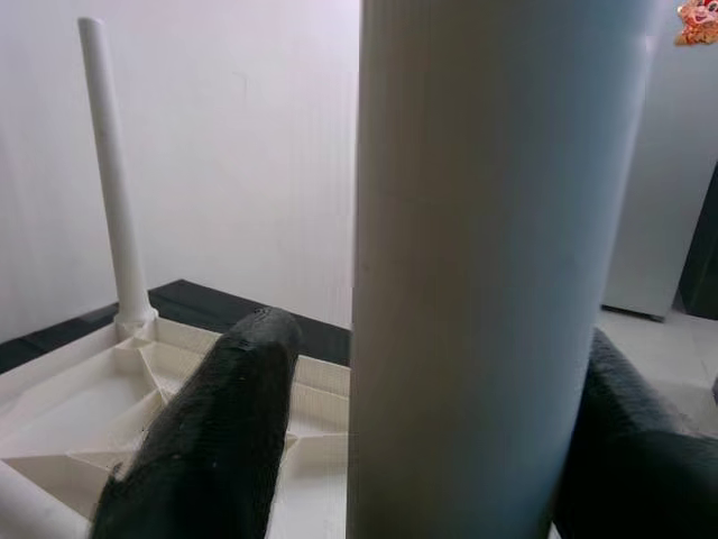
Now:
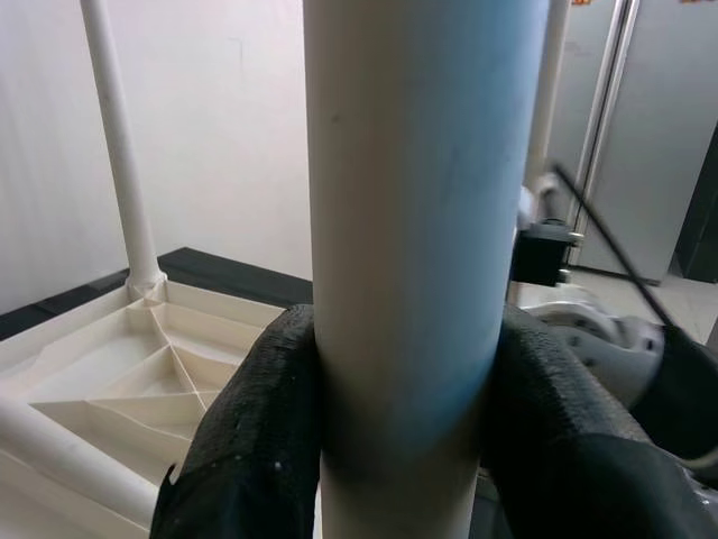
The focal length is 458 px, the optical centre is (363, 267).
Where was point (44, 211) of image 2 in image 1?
[35, 246]
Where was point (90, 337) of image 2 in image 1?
[75, 380]
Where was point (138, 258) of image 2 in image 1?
[128, 294]
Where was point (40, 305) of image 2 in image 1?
[29, 340]
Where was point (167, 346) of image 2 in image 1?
[156, 391]
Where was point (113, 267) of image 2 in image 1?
[107, 299]
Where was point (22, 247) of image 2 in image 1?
[11, 283]
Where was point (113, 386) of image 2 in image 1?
[95, 437]
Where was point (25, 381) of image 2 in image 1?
[0, 430]
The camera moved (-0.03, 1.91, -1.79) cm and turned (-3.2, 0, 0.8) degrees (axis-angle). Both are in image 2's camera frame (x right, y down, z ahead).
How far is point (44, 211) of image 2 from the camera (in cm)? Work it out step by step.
In image 1: (35, 246)
Lens distortion: small
Without the rotation = (35, 246) rotated by (3.2, 0, -0.8) degrees = (33, 225)
Shift in y = 225 - 211 = 14 px
Pixels from centre = 225 - 267 = -42 px
Depth = (focal length * move down - pixels from centre * move ahead) / shift = (458 * 1.91 - (-42) * (-1.79)) / 14 = (874.78 - 75.18) / 14 = 799.6 / 14 = 57.1 cm
